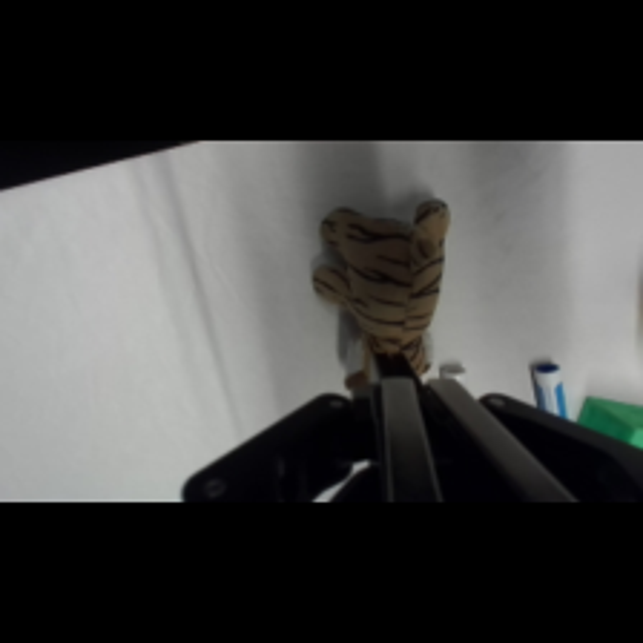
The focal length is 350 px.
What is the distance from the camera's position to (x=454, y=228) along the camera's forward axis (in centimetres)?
26.8

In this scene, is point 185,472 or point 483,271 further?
point 185,472

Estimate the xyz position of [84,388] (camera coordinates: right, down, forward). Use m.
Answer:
(-0.211, 0.056, 0.307)

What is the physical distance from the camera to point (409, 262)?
0.221 m

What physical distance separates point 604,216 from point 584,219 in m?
0.015

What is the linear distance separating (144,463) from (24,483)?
120 millimetres

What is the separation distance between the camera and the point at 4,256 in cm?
28.2

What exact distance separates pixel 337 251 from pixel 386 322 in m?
0.081

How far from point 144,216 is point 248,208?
0.082m

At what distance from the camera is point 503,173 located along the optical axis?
0.259m

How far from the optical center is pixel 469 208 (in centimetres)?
26.5

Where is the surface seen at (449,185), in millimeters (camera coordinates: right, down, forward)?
(95, -106, 261)

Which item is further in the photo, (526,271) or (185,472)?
(185,472)

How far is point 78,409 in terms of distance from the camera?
311 millimetres

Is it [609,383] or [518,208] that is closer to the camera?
[518,208]

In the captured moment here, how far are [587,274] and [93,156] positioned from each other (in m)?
0.391

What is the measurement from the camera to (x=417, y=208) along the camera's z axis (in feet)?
0.807

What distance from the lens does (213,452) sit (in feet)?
1.044

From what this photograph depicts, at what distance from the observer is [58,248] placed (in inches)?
10.99

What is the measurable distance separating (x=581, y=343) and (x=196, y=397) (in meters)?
0.329

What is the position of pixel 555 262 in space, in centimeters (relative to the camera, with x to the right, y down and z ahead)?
(18.3, -5.0, 27.3)
